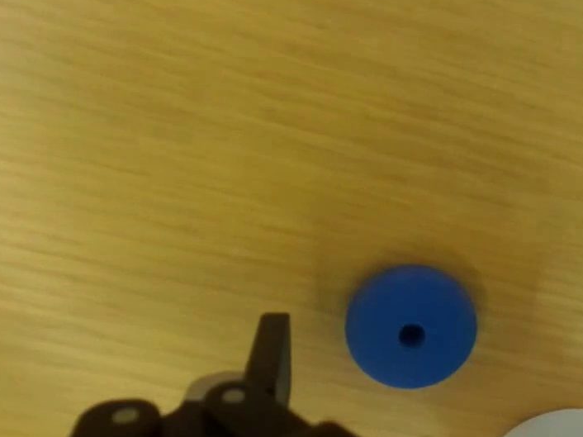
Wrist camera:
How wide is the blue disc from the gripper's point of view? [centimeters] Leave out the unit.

3.8

